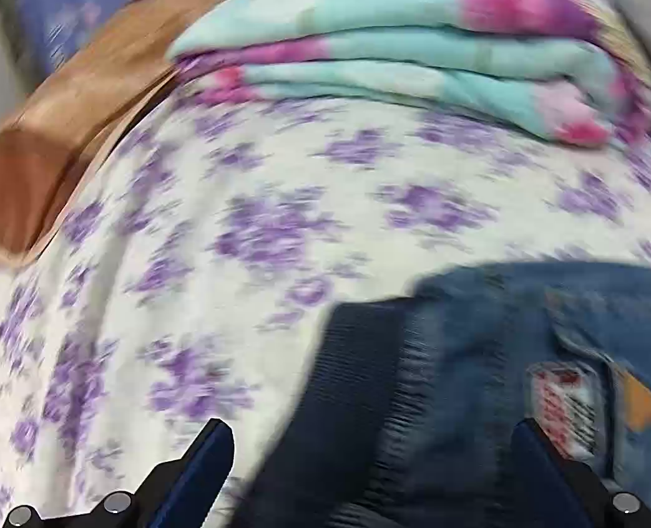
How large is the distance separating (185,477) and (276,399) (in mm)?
86

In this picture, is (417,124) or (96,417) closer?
(96,417)

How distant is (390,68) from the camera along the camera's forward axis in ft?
0.899

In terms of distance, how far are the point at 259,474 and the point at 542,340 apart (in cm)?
12.6

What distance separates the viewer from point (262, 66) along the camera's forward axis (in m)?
0.318

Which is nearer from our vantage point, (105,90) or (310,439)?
(310,439)

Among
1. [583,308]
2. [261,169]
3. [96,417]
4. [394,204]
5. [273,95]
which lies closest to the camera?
[583,308]

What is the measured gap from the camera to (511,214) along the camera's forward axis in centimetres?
20.2

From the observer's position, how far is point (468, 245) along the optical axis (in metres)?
0.194

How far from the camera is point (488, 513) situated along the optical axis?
10.6 cm

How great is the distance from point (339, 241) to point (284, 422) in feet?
0.332

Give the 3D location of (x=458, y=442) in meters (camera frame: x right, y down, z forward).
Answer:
(0.048, 0.064, 0.122)

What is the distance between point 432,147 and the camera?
0.250m

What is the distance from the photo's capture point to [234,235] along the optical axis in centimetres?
22.7

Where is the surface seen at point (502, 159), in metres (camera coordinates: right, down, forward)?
(0.116, -0.074, 0.232)

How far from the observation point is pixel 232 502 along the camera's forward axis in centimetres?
13.4

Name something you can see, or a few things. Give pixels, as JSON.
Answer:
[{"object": "brown pillow", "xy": [63, 132]}]

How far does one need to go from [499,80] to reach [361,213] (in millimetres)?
152
